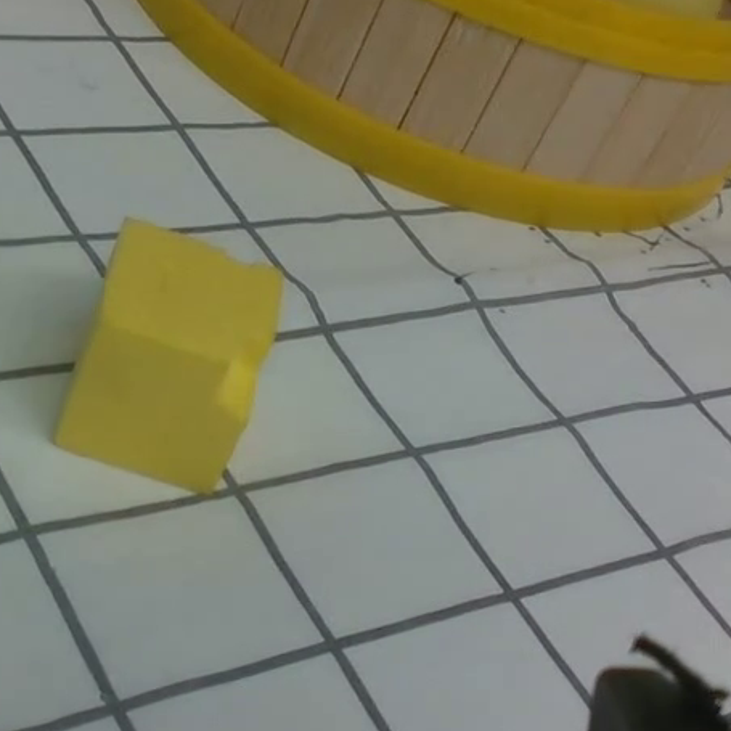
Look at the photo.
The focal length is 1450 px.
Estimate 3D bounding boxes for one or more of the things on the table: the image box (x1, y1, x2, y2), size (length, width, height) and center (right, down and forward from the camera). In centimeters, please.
1. yellow cube: [55, 218, 283, 493]; [3.3, 3.3, 3.3]; [-3.9, 0.0, 28.2] cm

